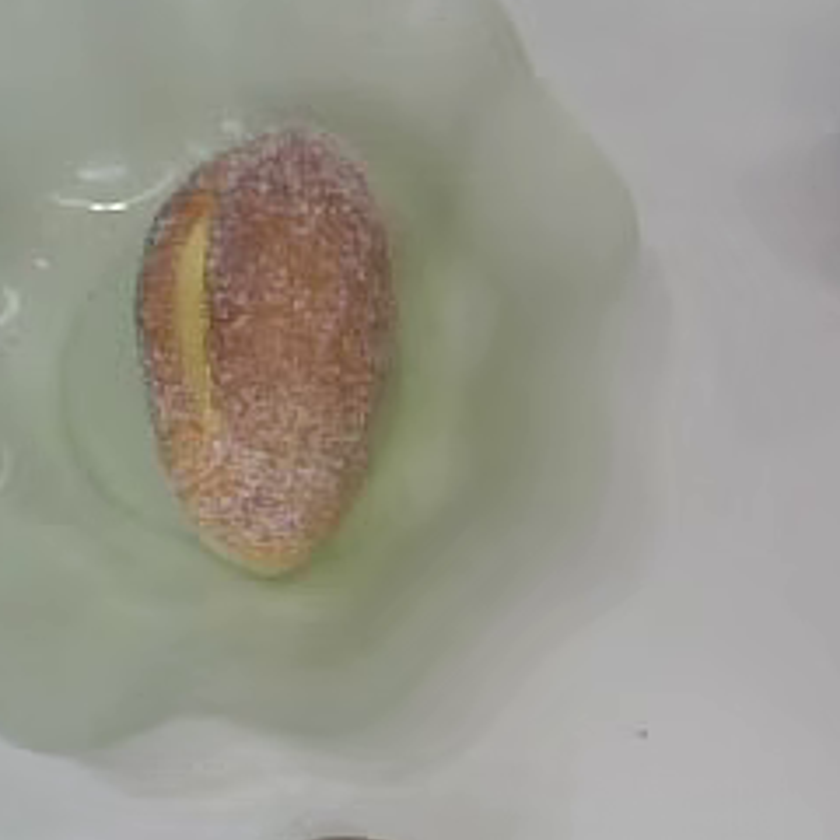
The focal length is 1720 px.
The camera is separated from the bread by 0.410 meters.
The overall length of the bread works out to 0.109 meters.
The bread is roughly 0.060 meters across.
